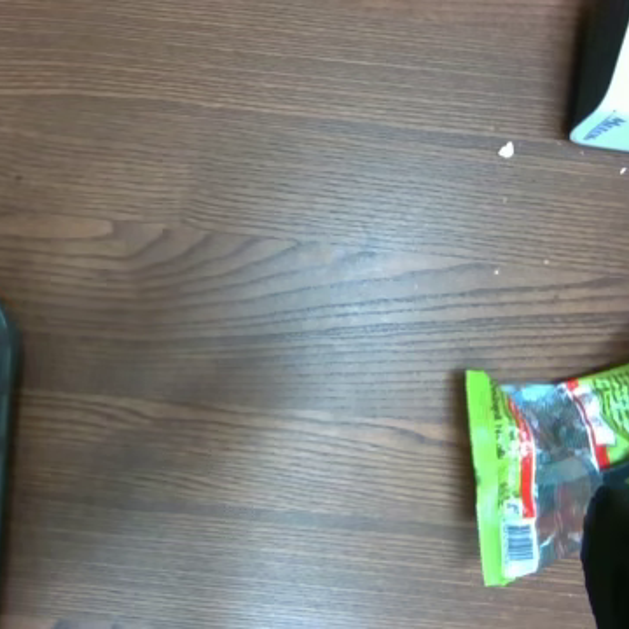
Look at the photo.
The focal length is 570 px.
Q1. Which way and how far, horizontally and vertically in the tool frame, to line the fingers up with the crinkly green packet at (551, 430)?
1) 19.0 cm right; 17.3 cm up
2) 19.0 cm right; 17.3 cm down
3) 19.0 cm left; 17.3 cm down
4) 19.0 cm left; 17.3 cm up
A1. 2)

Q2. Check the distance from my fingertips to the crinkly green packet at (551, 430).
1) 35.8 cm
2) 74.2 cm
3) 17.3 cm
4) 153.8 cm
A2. 1)

